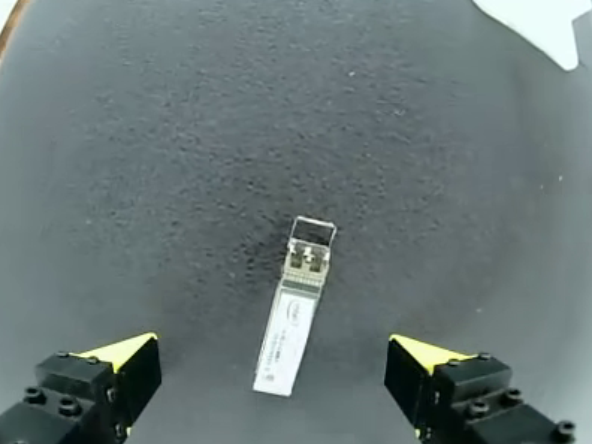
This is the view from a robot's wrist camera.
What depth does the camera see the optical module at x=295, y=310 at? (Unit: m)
0.103
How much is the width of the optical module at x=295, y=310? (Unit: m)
0.015
